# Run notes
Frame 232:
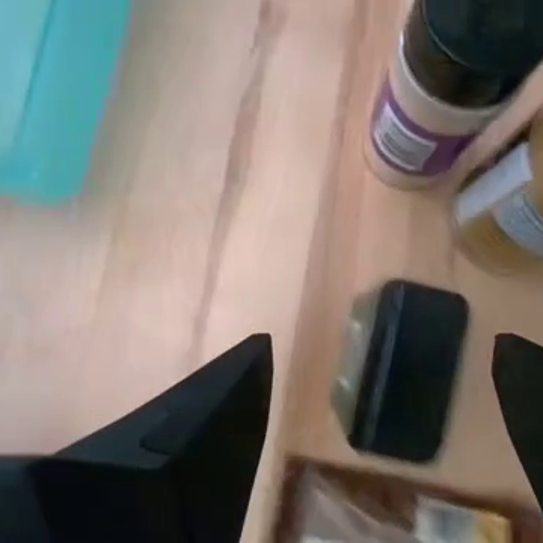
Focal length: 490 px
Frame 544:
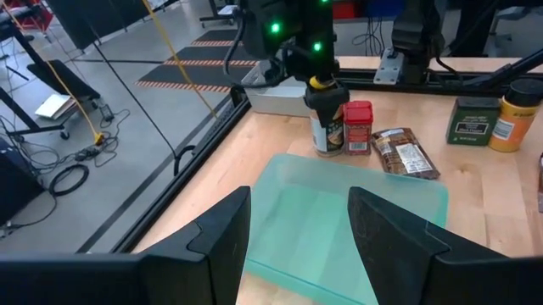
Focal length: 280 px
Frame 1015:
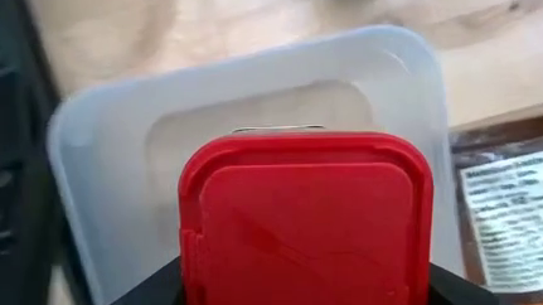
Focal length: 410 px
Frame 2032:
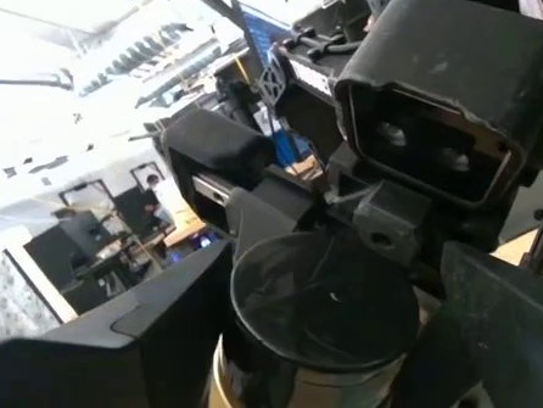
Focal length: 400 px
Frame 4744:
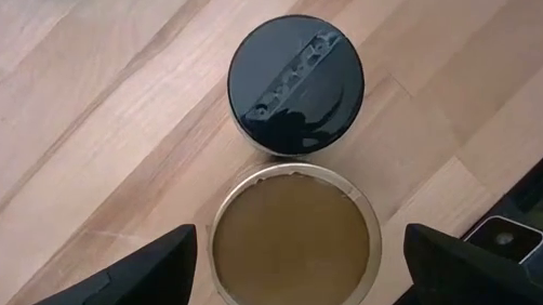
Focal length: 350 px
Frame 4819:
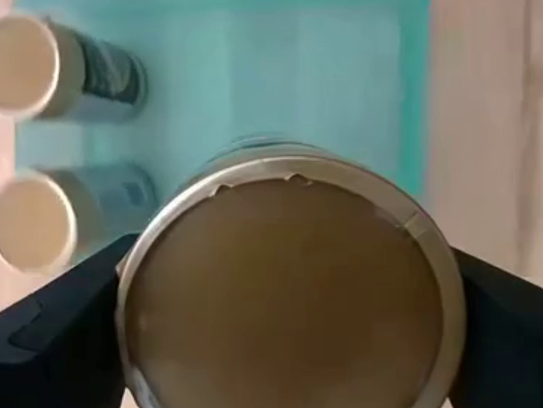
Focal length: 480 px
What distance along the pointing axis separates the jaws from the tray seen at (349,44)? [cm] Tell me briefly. About 23.3 cm along the axis.
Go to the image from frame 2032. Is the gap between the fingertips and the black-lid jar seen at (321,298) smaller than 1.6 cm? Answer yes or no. No.
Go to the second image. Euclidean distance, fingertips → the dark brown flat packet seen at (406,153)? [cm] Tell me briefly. roughly 43.5 cm
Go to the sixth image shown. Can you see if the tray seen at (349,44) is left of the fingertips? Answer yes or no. No.
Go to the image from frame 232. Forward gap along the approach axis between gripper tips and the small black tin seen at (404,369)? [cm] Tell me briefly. Around 3.9 cm to go.
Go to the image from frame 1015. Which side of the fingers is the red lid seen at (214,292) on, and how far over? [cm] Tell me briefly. Maybe 1.8 cm left.
